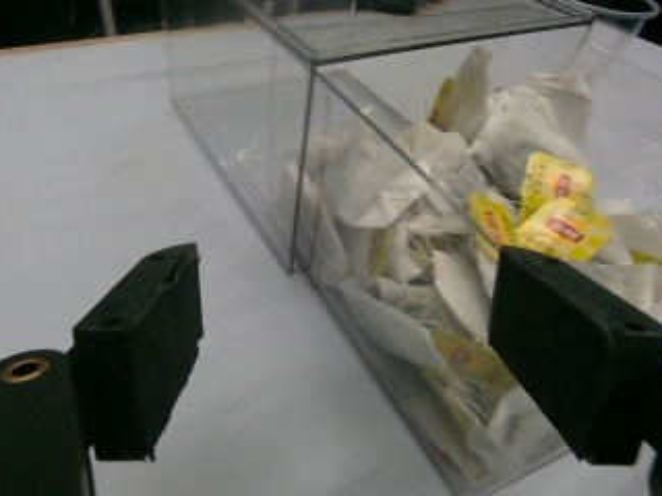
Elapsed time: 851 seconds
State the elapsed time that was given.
The elapsed time is 851 seconds.
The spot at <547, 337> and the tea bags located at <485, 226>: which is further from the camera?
the tea bags located at <485, 226>
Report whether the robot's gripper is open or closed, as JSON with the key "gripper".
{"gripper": "open"}
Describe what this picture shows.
Two black gripper fingers are held apart above a white surface, near a clear plastic container filled with tea bags with yellow tags.
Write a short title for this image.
Gripper Approaching Tea Bags
